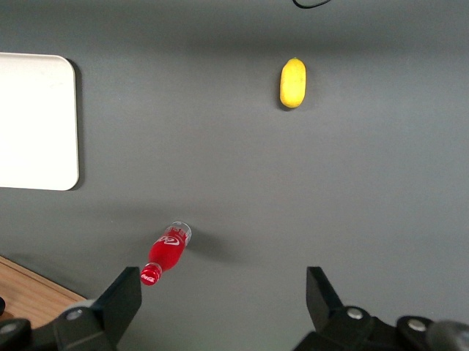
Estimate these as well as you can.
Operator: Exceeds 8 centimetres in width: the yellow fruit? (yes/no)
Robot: no
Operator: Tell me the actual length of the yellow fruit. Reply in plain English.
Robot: Approximately 9.1 centimetres.
